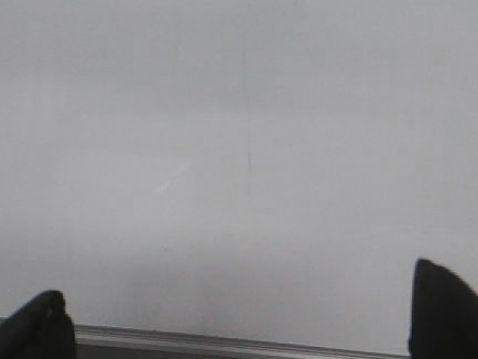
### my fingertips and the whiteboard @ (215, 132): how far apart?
19.7 cm

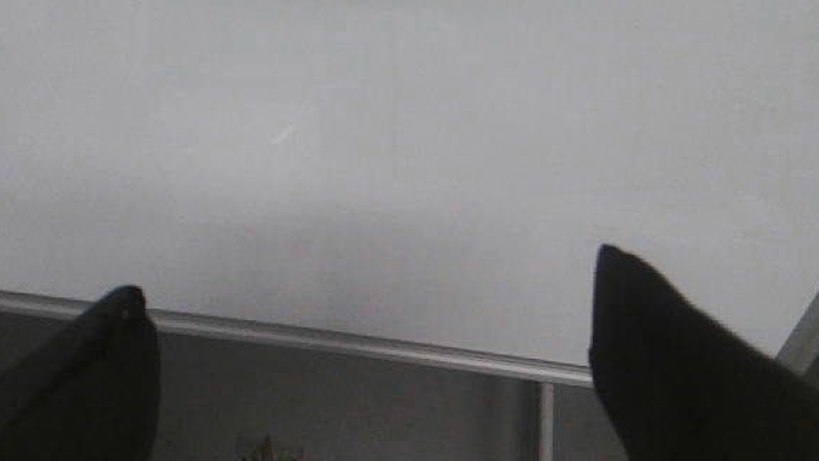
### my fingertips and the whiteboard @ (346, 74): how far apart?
22.2 cm

